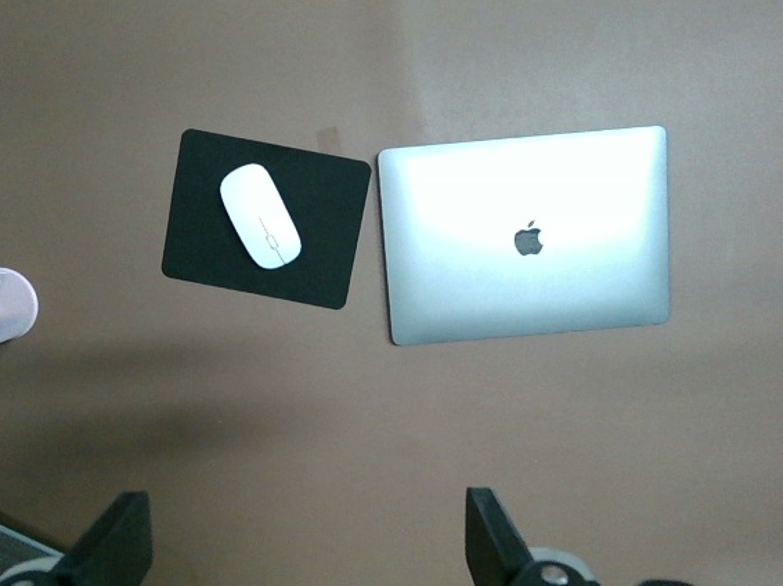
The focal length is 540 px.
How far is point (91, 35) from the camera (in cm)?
56.4
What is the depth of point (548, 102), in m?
0.562
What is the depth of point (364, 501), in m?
0.619
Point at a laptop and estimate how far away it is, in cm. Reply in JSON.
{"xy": [529, 234], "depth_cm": 57.1}
